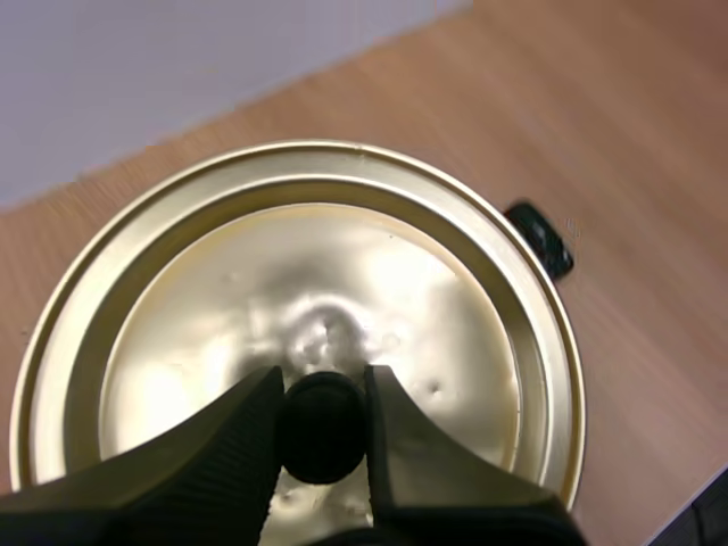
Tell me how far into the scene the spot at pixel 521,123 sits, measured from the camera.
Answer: Approximately 40.1 cm.
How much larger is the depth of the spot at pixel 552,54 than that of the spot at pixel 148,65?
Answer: Around 12.5 cm deeper.
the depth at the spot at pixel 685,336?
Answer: I'd estimate 32.9 cm.
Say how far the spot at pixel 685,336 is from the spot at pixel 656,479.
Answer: Estimated: 10.8 cm.
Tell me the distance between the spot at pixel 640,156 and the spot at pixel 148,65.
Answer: About 41.1 cm, straight-line.
